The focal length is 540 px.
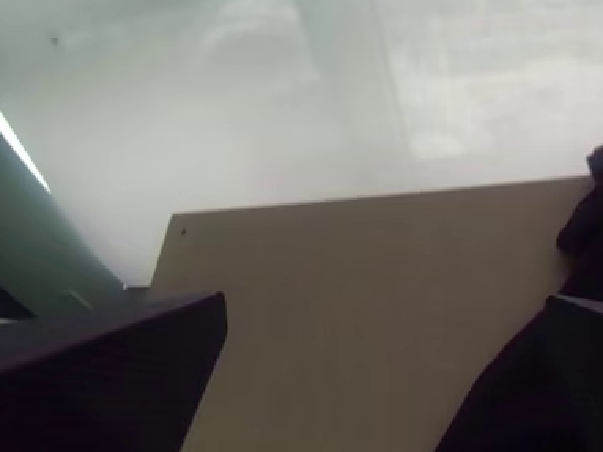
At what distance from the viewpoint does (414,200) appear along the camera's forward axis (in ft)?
1.688

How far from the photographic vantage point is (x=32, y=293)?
132.4 centimetres

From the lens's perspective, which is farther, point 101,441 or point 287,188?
point 287,188

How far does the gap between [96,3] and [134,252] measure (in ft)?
1.762

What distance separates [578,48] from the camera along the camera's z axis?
20.20 inches

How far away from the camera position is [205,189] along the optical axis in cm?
81.5

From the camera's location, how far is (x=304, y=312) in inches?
18.98

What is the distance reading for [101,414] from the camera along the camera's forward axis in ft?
0.236

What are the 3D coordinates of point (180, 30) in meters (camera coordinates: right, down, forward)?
(-0.146, -0.222, 0.593)

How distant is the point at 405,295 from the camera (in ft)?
1.506

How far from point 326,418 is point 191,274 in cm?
21.3

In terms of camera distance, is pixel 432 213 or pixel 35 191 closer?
pixel 432 213

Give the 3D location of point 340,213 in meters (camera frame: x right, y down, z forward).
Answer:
(0.039, -0.012, 0.534)

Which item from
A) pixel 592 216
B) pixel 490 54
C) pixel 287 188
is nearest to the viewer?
pixel 592 216

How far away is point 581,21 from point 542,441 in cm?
42.0

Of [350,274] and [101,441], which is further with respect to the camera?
[350,274]

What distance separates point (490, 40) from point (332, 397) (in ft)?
1.301

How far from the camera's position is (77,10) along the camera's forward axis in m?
0.588

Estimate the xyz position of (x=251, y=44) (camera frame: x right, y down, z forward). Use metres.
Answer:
(-0.061, -0.204, 0.595)

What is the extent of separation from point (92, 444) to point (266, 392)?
1.286ft

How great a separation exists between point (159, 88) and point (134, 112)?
2.63 inches

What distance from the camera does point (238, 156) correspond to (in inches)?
29.27

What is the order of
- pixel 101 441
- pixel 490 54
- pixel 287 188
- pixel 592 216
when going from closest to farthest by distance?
pixel 101 441, pixel 592 216, pixel 490 54, pixel 287 188
